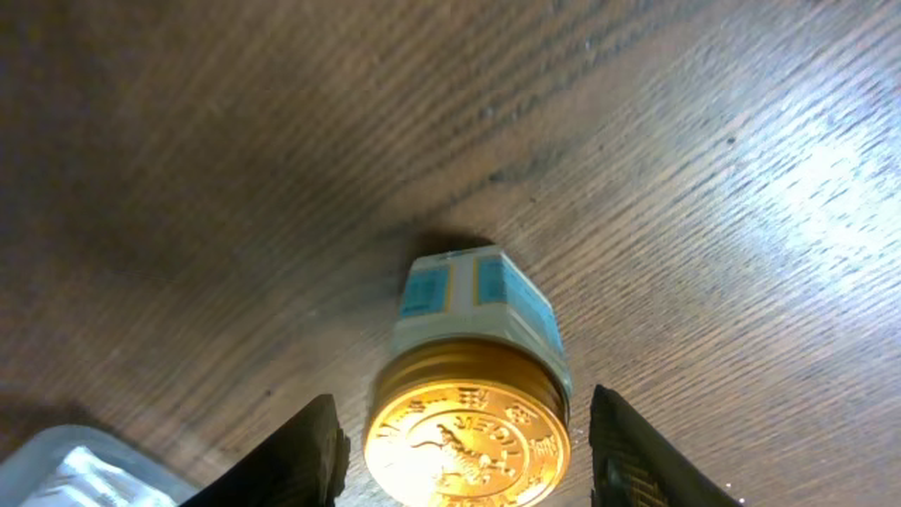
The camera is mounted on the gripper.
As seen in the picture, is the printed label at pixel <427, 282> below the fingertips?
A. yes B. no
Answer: B
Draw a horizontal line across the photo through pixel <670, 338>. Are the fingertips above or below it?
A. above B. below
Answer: B
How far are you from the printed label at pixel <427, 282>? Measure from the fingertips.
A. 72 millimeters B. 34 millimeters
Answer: B
